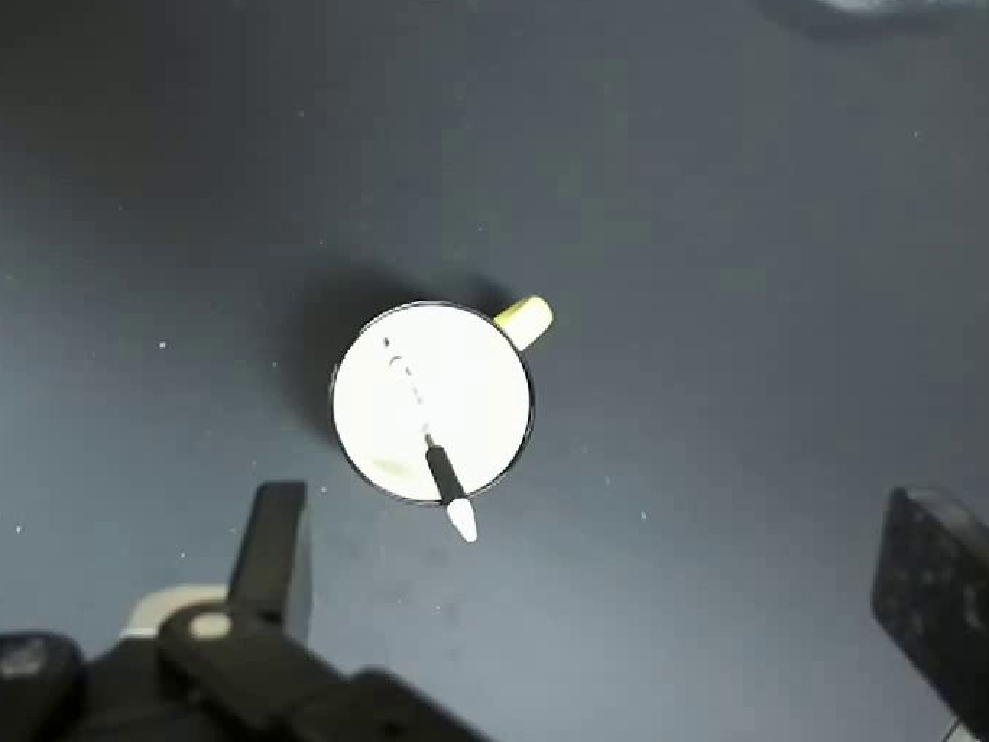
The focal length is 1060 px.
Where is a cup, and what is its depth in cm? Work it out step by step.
Position in the image: (431, 378)
Opposite edges: (332, 406), (534, 398)
Size in the image = √((534 − 332)² + (406 − 398)²) = 202 px
Real size ≈ 9.5 cm
Depth = focal length × real size ÷ size in the image = 1060 × 9.5 ÷ 202 = 49.9 cm
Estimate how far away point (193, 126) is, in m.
0.566
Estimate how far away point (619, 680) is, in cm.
59.0
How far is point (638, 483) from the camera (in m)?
0.592
